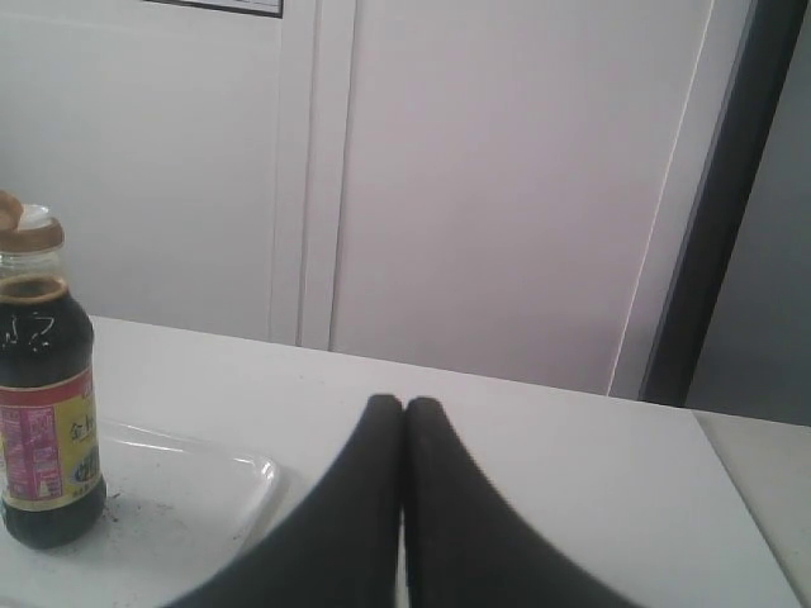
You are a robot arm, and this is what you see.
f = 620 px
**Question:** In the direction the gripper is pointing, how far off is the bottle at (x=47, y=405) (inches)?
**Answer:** 9.7

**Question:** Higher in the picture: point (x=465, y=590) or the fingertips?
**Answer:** the fingertips

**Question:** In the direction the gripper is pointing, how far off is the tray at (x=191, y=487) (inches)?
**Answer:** 12.5

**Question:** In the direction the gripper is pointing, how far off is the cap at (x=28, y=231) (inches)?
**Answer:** 10.1

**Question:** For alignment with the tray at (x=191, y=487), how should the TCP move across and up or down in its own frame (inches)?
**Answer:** left: 6.6, down: 10.4

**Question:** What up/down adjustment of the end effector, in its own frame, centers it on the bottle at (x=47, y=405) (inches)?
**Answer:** down: 5.6

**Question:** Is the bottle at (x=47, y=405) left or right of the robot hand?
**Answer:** left

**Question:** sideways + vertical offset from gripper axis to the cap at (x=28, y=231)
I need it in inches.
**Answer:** left: 8.5, down: 1.2

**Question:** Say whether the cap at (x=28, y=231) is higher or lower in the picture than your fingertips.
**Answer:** higher

